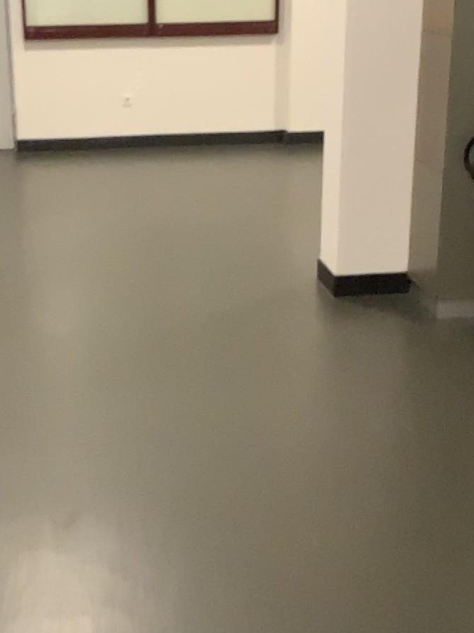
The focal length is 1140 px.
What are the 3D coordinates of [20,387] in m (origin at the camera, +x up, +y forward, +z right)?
(-0.24, 3.83, -0.73)

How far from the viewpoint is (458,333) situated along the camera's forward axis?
4344 millimetres

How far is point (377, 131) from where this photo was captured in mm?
4565

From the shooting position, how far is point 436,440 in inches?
136

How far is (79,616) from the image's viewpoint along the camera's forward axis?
8.38 feet

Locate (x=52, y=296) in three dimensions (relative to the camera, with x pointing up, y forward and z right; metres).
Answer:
(0.08, 4.76, -0.77)

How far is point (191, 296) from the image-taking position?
4.76 metres

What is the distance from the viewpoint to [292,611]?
2.58 meters

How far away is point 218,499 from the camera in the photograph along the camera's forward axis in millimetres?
3090

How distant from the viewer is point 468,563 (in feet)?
9.13

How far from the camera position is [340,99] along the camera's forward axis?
15.2 feet
